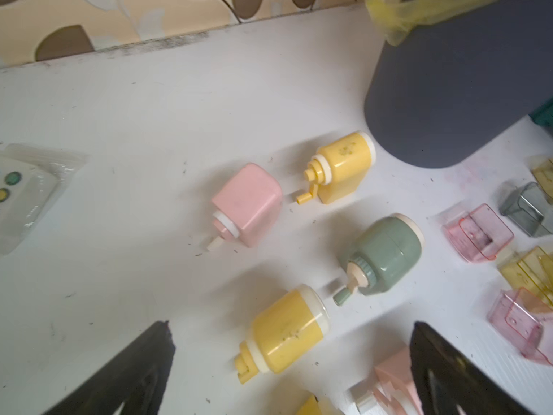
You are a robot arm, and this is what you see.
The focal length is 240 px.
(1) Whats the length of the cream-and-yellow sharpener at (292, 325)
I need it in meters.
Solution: I'd put the cream-and-yellow sharpener at (292, 325) at 0.087 metres.
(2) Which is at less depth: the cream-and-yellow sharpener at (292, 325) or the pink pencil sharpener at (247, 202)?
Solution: The cream-and-yellow sharpener is in front.
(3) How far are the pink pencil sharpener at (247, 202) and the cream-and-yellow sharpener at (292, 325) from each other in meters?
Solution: Roughly 0.114 metres.
